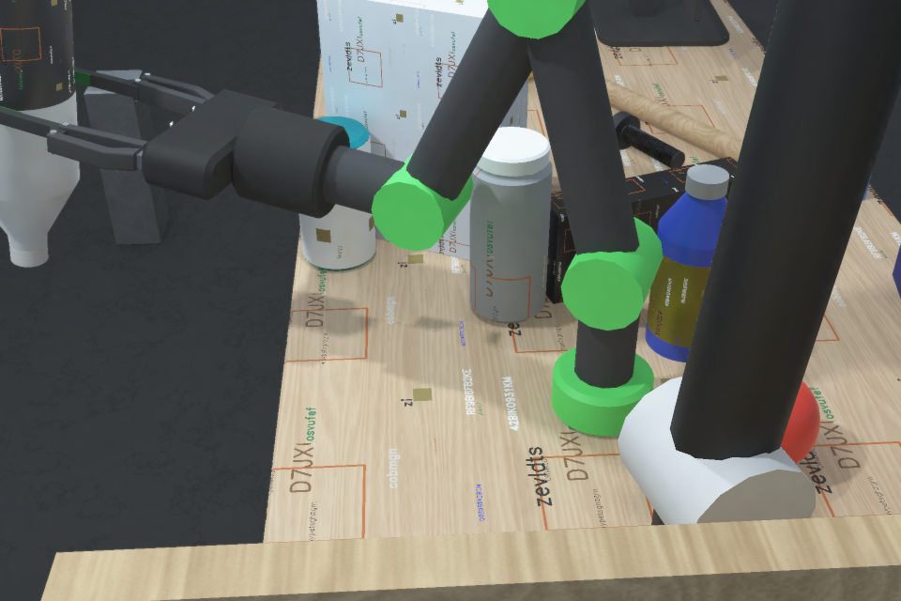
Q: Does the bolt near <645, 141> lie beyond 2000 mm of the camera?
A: no
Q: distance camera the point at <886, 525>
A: 329 mm
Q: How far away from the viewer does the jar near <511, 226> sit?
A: 822 mm
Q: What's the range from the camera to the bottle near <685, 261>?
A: 787 mm
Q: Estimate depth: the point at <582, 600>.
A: 318 mm
